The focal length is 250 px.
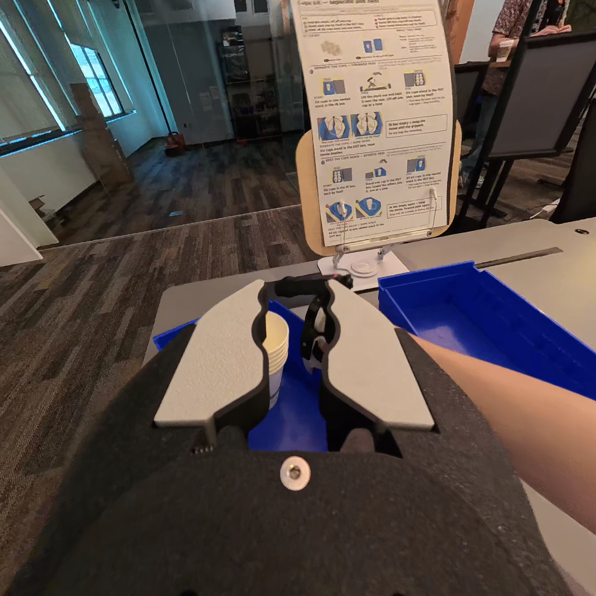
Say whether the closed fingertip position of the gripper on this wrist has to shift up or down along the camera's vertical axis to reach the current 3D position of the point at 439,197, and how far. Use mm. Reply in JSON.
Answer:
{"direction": "up", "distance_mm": 207}

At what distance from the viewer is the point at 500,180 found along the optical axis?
3.142ft

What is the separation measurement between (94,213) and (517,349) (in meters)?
4.417

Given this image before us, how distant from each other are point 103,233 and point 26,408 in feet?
7.142

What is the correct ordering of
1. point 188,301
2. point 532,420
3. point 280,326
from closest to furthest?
point 532,420
point 280,326
point 188,301

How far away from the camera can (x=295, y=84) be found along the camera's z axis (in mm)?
4377

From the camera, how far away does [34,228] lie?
256.7cm

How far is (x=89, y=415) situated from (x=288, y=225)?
2080mm

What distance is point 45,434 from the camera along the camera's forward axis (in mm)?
1145

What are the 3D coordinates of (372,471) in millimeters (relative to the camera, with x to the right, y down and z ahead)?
(15, 35, 50)

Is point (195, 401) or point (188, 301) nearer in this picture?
point (195, 401)

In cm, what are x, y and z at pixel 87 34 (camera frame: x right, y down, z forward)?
(-411.2, -513.6, 488.2)

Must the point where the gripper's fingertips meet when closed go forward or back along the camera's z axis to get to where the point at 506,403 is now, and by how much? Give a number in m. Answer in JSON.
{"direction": "forward", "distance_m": 0.094}

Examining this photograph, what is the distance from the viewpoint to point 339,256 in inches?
24.98

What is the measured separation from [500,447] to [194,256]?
2.446m

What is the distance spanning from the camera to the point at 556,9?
2.051 metres

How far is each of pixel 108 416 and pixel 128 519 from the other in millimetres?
28

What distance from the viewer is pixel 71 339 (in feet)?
5.235

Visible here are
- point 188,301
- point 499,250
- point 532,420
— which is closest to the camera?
point 532,420

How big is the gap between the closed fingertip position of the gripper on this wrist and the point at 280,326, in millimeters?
210

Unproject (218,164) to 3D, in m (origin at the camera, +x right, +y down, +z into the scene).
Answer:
(-1.525, -2.565, 4.788)

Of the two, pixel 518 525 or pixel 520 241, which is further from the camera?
pixel 520 241

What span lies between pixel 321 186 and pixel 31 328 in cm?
225.6

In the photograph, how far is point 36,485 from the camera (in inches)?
39.17

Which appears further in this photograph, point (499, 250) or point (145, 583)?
point (499, 250)

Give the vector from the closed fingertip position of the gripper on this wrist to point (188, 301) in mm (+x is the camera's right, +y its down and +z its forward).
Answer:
(-281, 18, 502)

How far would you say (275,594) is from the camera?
0.036 m
